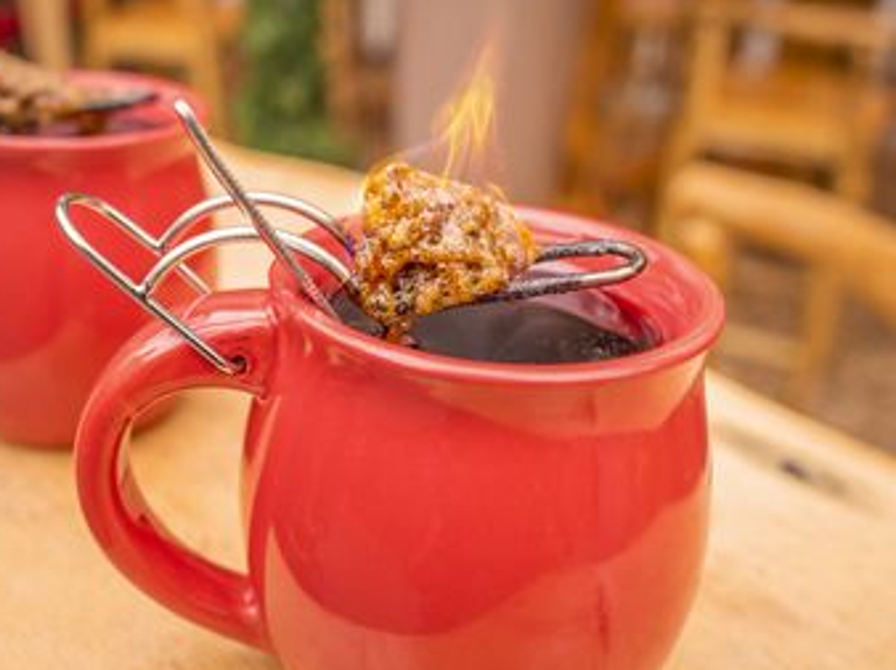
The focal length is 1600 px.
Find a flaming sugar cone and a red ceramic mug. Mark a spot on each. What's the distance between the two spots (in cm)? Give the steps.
Flaming sugar cone: pixel (433, 244), depth ≈ 30.9 cm
Red ceramic mug: pixel (438, 517), depth ≈ 29.4 cm
Gap in the image plane ≈ 5.1 cm
Depth gap = 30.9 − 29.4 = 1.5 cm
Total distance = √(gap in the image plane² + depth gap²) = √(5.1² + 1.5²) = 5.3 cm
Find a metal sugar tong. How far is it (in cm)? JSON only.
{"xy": [292, 250], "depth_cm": 31.7}
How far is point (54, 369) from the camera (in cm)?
41.7
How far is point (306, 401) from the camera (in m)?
0.307
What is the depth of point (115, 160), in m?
0.405
